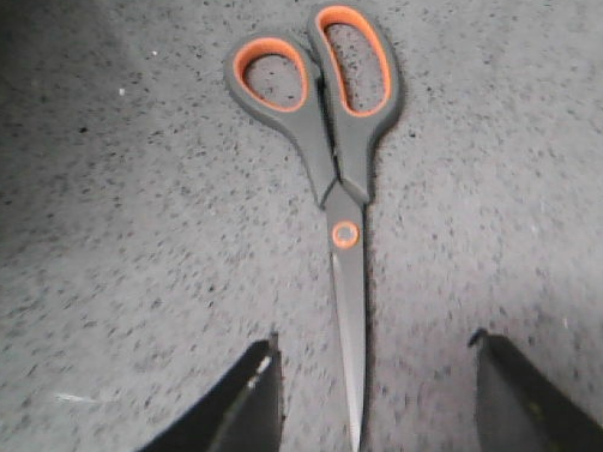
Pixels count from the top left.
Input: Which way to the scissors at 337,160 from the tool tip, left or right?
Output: Hmm, left.
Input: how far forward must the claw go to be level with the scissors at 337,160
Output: 152 mm ahead.
